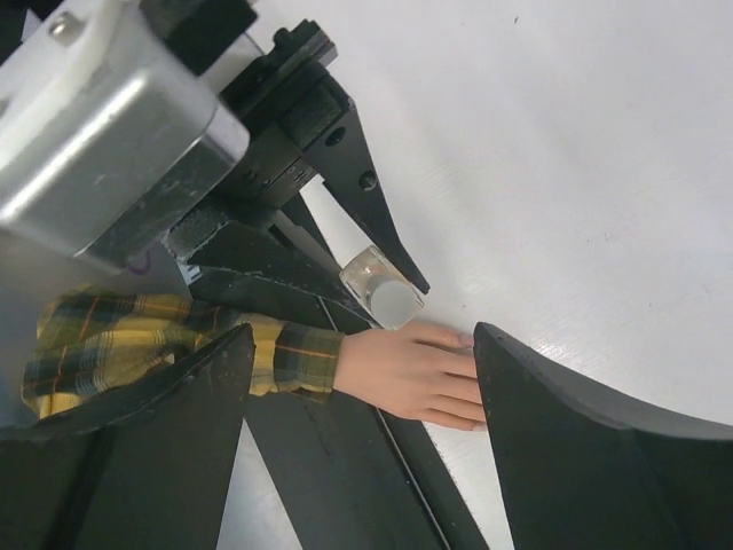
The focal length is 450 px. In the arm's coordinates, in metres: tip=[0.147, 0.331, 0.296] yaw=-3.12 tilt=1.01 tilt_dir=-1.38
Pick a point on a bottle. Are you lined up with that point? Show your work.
Bottle: pixel (384, 291)
Going straight down, the gripper lands at: (446, 330)
Offset right in the picture ≈ -0.002 m
Offset up in the picture ≈ 0.017 m
Picture right, in the arm's axes = (cos(yaw), sin(yaw)) = (cos(-3.12), sin(-3.12)) = (-1.000, -0.022)
Picture up, in the arm's axes = (-sin(yaw), cos(yaw)) = (0.022, -1.000)
Move = offset right · picture right + offset up · picture up = -0.002 · (-1.000, -0.022) + 0.017 · (0.022, -1.000) = (0.002, -0.017) m
New position = tip + move = (0.147, 0.331) + (0.002, -0.017) = (0.149, 0.314) m
Length of the move = √(0.002² + (-0.017)²) = 0.017 m
Lined up (within 0.02 m)? 0.017 < 0.02, so yes
